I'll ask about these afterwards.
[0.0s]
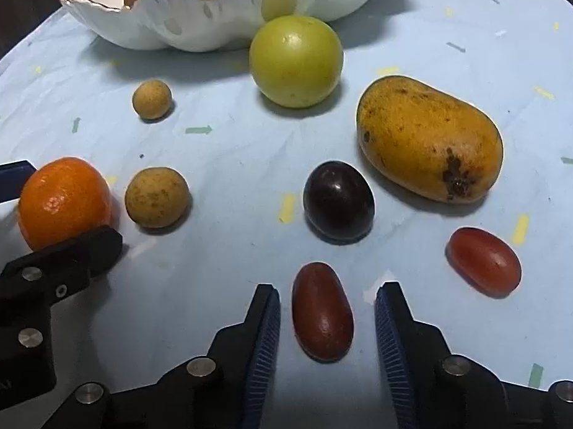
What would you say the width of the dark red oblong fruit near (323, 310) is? approximately 0.7 inches
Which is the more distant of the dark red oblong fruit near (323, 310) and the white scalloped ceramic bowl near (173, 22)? the white scalloped ceramic bowl
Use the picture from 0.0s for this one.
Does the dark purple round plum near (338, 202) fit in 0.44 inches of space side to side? no
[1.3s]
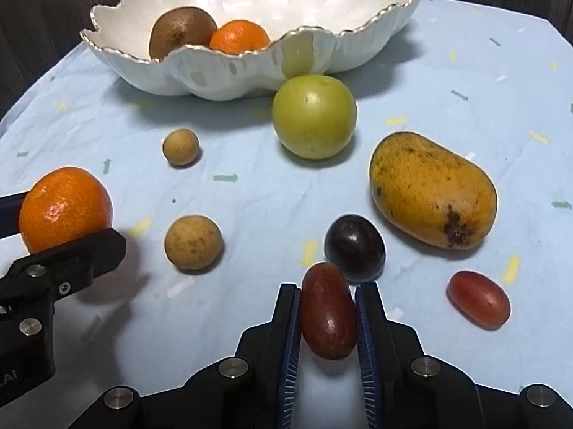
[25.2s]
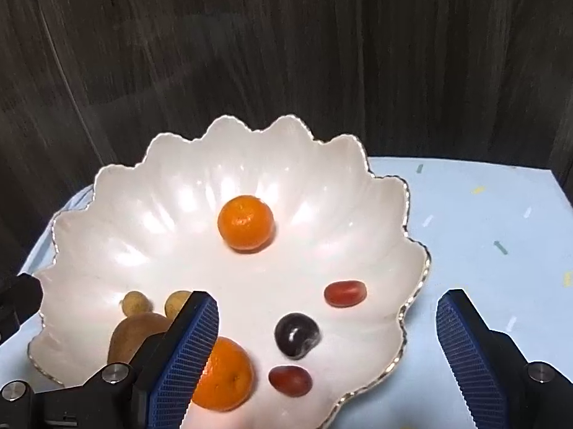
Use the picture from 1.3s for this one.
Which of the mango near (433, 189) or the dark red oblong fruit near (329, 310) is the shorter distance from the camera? the dark red oblong fruit
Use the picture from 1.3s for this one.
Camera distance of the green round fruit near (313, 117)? approximately 7.6 inches
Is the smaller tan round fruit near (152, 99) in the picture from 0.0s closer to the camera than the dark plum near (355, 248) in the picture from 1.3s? no
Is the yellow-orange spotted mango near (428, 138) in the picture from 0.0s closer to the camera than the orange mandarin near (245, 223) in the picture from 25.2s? yes
